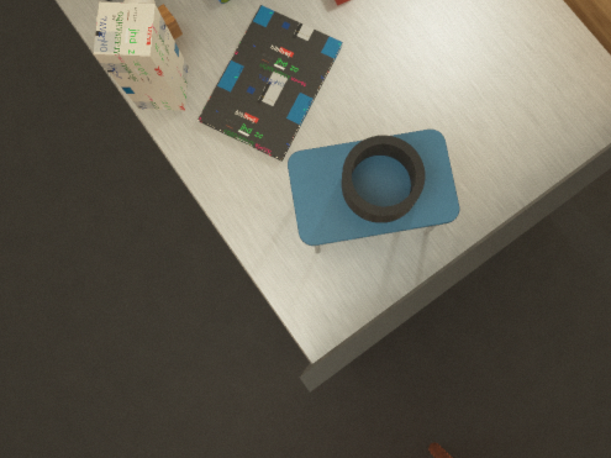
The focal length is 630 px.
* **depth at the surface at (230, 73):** 963 mm
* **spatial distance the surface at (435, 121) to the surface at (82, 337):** 1052 mm
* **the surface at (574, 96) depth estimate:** 949 mm
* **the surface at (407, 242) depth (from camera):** 922 mm
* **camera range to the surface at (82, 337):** 1559 mm
